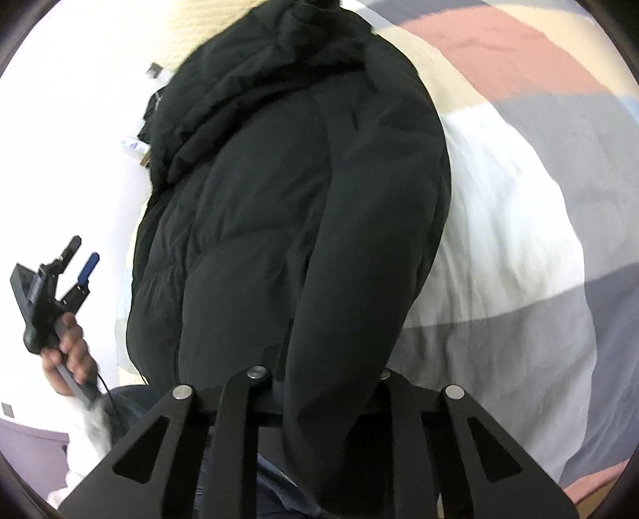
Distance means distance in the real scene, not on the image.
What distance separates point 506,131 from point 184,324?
0.33 m

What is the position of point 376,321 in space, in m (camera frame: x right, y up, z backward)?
(0.019, -0.019, -0.078)

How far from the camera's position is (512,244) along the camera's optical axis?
120 mm

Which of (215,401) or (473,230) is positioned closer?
(215,401)

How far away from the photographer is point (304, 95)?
20.6 centimetres

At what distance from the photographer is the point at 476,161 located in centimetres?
14.3

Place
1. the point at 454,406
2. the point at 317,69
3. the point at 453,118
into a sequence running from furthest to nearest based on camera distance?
the point at 317,69 → the point at 453,118 → the point at 454,406

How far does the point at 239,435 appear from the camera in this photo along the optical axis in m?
0.05

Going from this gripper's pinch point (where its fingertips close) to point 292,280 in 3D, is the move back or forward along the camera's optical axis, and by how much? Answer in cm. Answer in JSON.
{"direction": "forward", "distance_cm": 2.7}

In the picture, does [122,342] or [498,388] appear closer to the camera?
[498,388]

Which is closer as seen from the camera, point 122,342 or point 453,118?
point 453,118

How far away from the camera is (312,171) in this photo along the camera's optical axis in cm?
17.5

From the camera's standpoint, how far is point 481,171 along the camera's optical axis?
14.0 cm

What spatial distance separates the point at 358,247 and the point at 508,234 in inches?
4.59

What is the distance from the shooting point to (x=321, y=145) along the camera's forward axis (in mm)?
179

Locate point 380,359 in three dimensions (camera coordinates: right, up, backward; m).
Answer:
(0.021, -0.031, -0.075)

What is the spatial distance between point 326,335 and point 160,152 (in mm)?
403

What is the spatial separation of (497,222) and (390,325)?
0.381ft

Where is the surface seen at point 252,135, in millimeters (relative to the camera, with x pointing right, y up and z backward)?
(-68, 136, -230)

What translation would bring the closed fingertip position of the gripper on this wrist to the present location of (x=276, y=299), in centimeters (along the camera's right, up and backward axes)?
(-2.7, 1.3, -2.9)

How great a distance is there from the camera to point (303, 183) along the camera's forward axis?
17.6cm

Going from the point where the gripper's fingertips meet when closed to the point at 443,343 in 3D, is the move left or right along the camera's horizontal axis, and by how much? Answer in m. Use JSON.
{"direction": "right", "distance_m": 0.079}

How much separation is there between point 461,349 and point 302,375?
11.3cm

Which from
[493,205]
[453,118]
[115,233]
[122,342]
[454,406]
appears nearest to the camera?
[454,406]

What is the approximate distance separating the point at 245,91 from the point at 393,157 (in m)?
0.22

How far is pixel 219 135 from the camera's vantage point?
0.27 metres

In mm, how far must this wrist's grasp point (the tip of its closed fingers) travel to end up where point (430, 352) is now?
75
